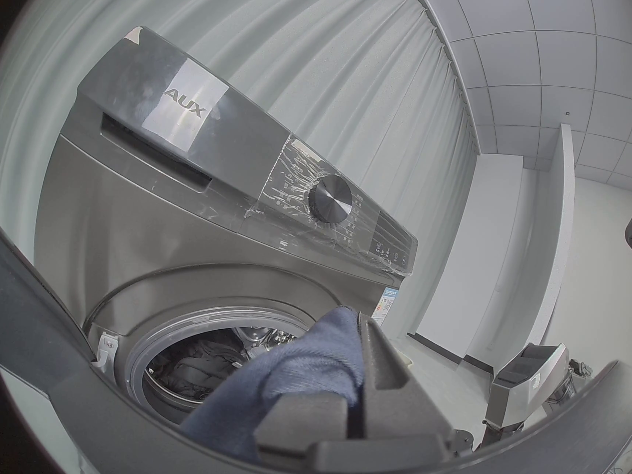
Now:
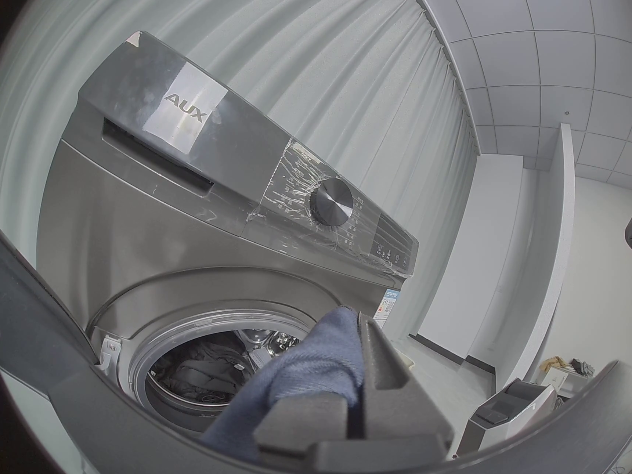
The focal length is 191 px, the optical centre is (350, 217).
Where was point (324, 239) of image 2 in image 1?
[322, 236]
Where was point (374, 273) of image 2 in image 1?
[373, 271]
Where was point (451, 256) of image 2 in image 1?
[450, 255]
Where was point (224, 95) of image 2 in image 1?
[225, 91]
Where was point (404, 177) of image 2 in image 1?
[404, 176]
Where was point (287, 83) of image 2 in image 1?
[287, 81]
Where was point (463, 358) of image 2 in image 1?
[462, 358]
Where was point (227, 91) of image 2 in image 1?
[228, 87]
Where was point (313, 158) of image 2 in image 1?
[312, 155]
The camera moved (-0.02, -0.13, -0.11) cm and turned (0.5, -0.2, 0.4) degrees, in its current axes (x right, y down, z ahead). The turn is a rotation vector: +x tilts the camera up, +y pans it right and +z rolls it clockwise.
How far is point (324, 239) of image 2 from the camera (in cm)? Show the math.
Match in image 1: (322, 236)
Lens distortion: small
With the camera's turn undone = (322, 236) rotated by (-0.5, 0.2, -0.4) degrees = (323, 238)
Shift in x = 323 − 324 = -1 px, too small to triangulate
Depth by eye ≈ 24.6 cm
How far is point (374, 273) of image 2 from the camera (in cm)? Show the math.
Match in image 1: (373, 271)
Lens distortion: small
With the camera's turn undone = (373, 271) rotated by (-0.5, 0.2, -0.4) degrees = (374, 273)
Shift in x = 374 − 374 = 0 px, too small to triangulate
Depth by eye ≈ 33.9 cm
